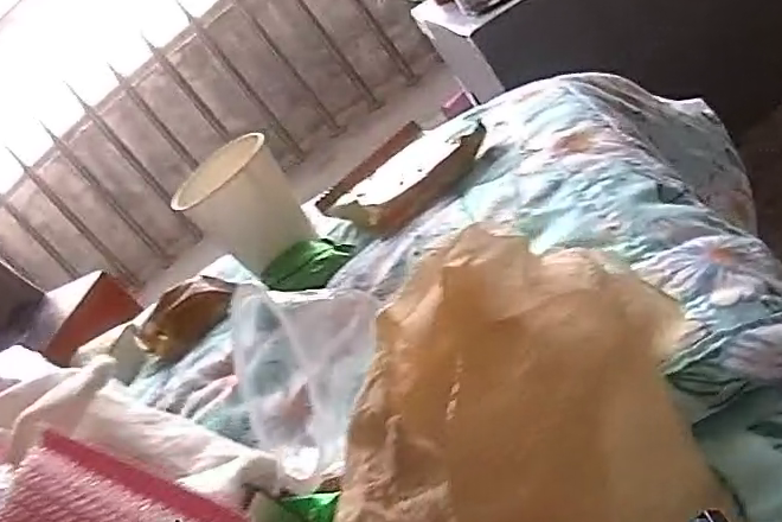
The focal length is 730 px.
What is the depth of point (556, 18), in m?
0.966
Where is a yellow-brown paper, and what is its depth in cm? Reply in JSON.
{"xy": [523, 482], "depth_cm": 17.3}
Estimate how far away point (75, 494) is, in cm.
18.7
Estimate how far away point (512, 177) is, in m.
0.384
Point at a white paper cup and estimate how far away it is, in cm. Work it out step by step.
Pixel: (239, 198)
Endpoints: (206, 234), (286, 179)
Size in pixels = √((286 - 206)² + (234 - 179)²) = 97 px
Actual size ≈ 6.3 cm
Depth = focal length · actual size / size in pixels = 730 · 6.3 / 97 = 47.4 cm
